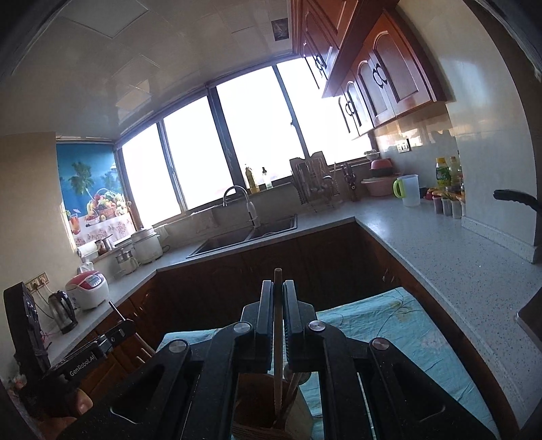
1. Find the real distance, not the image one, between pixel x=358, y=119 and pixel x=206, y=304. Round it.
170cm
2. Roughly how far is pixel x=247, y=149 from pixel x=444, y=166 in the actual scene? Round it.
159cm
3. What is the distance between the camera and pixel x=206, y=304? Round it.
140cm
4. the camera and pixel x=247, y=203 less than 300cm apart?
yep
5. So how far away from us is pixel x=247, y=149 in this picture? Round it.
181cm
